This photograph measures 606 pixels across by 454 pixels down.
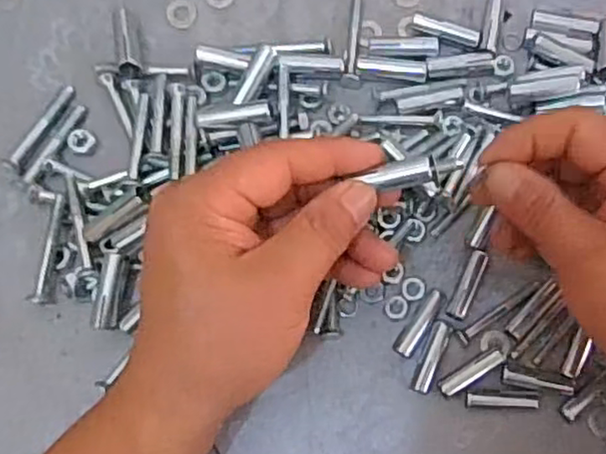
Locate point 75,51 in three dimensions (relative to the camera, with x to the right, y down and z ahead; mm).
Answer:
(-116, -90, 412)

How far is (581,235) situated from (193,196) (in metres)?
0.153

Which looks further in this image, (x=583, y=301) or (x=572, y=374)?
(x=572, y=374)

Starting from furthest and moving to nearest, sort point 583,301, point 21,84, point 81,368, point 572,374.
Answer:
point 21,84 → point 81,368 → point 572,374 → point 583,301

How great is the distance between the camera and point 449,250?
1.167ft

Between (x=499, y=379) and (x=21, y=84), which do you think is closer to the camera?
(x=499, y=379)

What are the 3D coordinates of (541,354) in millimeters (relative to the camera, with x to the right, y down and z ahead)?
(129, 68, 330)

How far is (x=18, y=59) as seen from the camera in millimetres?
413

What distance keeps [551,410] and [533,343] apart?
0.037 metres

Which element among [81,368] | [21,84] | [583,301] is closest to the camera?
[583,301]

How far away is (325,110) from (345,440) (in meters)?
0.181

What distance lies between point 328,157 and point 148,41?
0.543 ft

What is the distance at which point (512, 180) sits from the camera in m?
0.273

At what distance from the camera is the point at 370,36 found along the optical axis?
0.396 metres

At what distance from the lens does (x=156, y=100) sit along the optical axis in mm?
386

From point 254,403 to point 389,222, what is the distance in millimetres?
121

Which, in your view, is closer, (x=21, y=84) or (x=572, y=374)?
(x=572, y=374)

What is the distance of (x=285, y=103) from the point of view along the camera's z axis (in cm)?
37.4

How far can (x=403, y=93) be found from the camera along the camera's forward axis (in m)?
0.379

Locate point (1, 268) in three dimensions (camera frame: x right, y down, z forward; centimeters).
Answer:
(-14.9, 2.6, 38.0)

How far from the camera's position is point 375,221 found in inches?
14.24

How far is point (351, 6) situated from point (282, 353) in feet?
0.744

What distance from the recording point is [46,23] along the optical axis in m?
0.418
